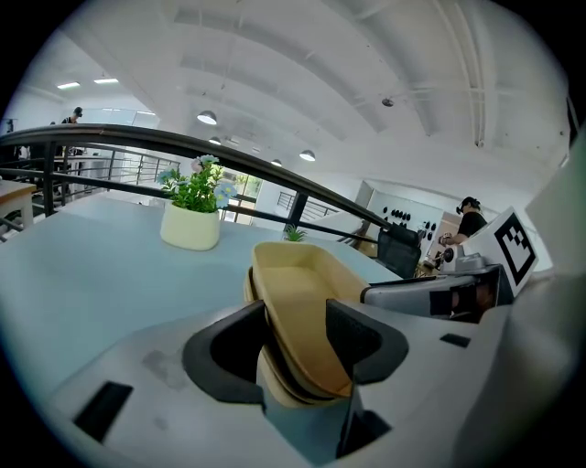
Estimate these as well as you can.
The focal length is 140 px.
Prompt: What is the Euclidean distance between the spot at (187, 128) and the spot at (350, 117), in metres?
Response: 5.63 m.

Prompt: If you stretched a string from the spot at (263, 197) straight to the spot at (301, 115), how long would it be, in metres?
Response: 3.86 m.

Prompt: Okay, how far behind the spot at (361, 156) does the spot at (263, 197) sit, in metres?
Response: 2.60 m.

Prompt: how far the spot at (361, 156) from the spot at (225, 313)
I need it in metres.
Response: 4.88 m.

Prompt: Which one's nearer, the spot at (350, 117) or the spot at (301, 115)?
Response: The spot at (350, 117).

Prompt: What is the depth value of the spot at (227, 132), in metres?
Response: 4.58 m.

Prompt: Of the spot at (225, 313) and the spot at (187, 128), which one is farther from the camera?
Response: The spot at (187, 128).

